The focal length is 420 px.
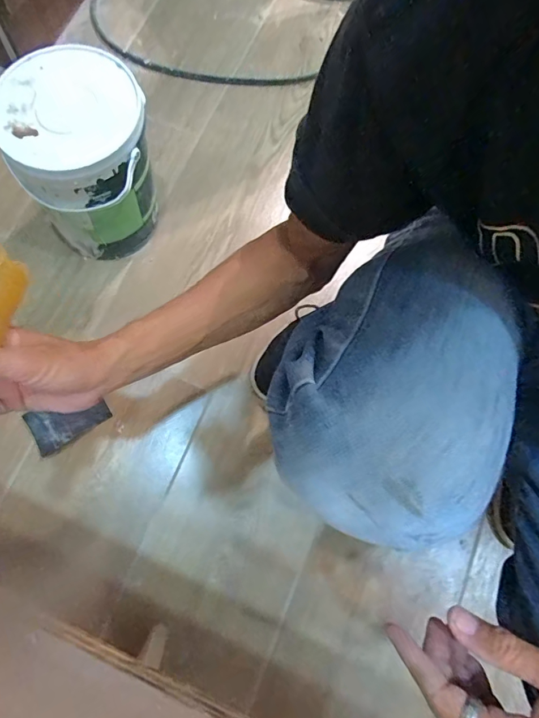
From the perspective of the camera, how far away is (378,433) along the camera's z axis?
0.704ft

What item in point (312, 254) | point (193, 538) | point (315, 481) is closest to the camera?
point (315, 481)

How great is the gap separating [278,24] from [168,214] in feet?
1.501

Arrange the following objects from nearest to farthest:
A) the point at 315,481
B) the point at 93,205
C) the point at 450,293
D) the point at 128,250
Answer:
the point at 315,481, the point at 450,293, the point at 93,205, the point at 128,250

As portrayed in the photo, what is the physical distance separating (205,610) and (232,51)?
929 mm

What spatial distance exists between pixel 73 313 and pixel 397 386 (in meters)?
0.518

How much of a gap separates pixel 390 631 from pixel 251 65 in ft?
2.848

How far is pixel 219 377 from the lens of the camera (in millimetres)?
612

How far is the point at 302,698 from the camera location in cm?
53.0

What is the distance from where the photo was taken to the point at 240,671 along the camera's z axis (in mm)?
523

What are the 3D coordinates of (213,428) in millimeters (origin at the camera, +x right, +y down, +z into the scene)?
(-89, 98, 599)

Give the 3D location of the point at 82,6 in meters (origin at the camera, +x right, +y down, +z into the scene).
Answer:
(-0.360, -0.666, 0.738)

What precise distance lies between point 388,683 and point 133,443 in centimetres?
44.2

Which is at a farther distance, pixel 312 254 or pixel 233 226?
pixel 233 226

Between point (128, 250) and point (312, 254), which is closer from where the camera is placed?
point (312, 254)

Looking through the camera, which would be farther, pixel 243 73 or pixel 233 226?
pixel 243 73

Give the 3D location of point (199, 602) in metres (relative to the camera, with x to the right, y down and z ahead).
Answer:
(-0.100, 0.317, 0.544)

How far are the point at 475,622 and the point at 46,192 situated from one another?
0.560 meters

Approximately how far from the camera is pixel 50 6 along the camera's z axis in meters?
0.763

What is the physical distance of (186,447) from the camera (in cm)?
58.5

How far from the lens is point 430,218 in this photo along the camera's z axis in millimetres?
347

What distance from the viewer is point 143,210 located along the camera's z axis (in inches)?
22.39

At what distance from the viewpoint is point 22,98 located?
1.433 feet
